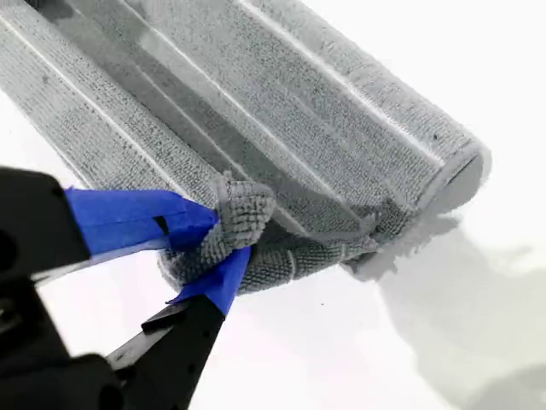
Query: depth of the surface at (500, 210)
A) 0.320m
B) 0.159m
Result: B
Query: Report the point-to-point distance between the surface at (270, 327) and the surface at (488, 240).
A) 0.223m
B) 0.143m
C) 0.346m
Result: B
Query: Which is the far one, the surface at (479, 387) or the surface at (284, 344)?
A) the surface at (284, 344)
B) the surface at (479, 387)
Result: A
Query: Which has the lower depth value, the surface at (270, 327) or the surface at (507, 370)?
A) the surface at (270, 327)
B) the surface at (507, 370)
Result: B
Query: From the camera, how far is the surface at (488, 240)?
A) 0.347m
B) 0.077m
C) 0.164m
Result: C
